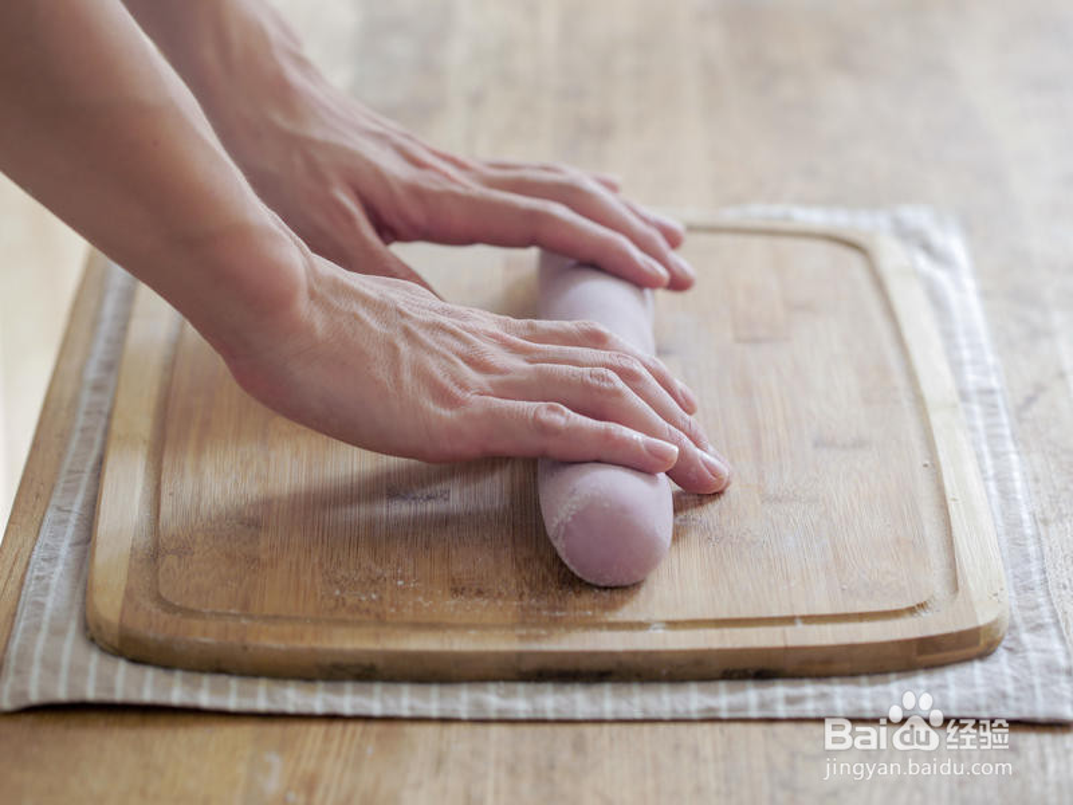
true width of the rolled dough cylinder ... 4 cm
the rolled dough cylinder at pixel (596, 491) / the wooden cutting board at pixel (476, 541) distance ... 6 cm
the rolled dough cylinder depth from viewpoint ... 64 cm
